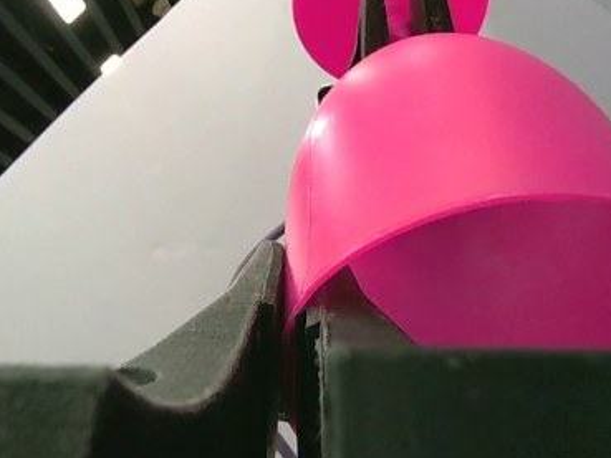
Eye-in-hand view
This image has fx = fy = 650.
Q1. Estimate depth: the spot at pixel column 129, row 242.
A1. Estimated at 0.830 m.

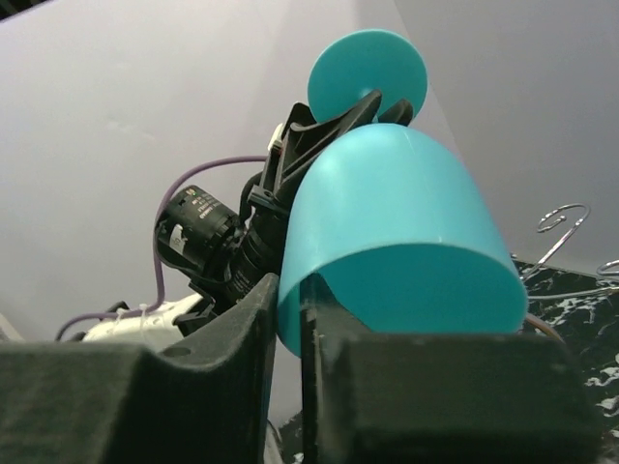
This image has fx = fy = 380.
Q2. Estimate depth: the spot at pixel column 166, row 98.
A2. Estimated at 0.737 m.

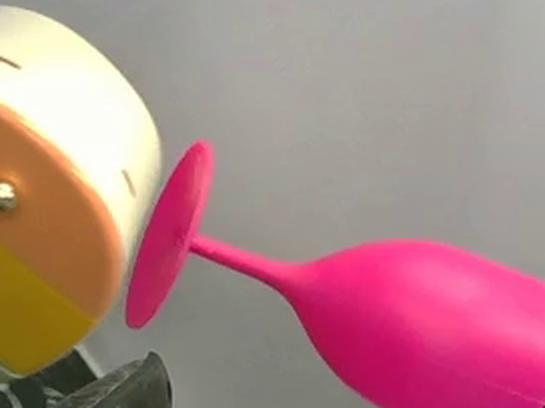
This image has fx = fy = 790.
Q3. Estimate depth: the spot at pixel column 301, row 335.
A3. Estimated at 0.790 m.

